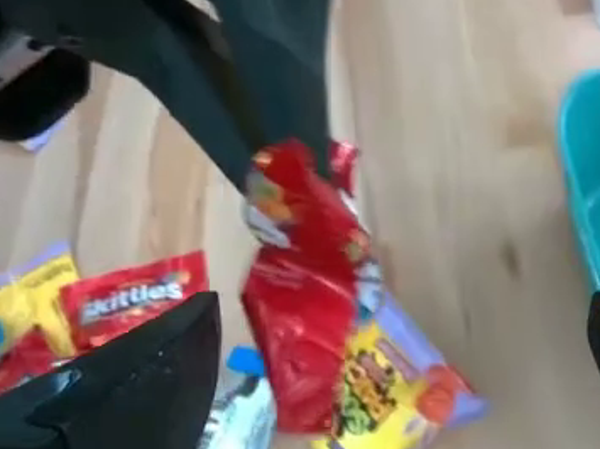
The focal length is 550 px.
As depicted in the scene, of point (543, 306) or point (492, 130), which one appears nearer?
point (543, 306)

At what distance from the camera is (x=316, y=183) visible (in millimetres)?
116

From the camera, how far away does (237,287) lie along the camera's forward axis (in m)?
0.312

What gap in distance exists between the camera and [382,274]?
11.35 inches

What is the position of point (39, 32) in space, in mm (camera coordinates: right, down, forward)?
(-60, -45, 136)

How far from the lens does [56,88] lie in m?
0.189

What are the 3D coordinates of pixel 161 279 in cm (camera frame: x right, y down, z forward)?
(-7.7, 3.1, 32.3)

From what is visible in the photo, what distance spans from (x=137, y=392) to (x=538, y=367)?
0.701ft

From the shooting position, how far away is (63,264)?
34.8 cm

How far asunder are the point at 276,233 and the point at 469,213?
19.7 centimetres

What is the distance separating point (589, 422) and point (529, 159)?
0.466 ft

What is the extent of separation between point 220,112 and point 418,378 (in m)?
0.167

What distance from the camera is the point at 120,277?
32.9 cm

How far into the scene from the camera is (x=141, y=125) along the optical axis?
402 mm

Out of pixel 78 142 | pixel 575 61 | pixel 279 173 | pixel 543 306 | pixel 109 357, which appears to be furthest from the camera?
pixel 78 142

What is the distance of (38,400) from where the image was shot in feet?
0.222

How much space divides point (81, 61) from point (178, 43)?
0.075m

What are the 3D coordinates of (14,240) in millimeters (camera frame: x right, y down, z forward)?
(-183, 11, 381)

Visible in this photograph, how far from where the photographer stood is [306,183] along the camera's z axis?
11.5 cm

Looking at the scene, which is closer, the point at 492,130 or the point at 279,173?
the point at 279,173

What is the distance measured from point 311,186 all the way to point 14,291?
288 millimetres

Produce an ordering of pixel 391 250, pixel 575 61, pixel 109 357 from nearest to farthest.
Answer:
pixel 109 357
pixel 391 250
pixel 575 61

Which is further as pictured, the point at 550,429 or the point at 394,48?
the point at 394,48
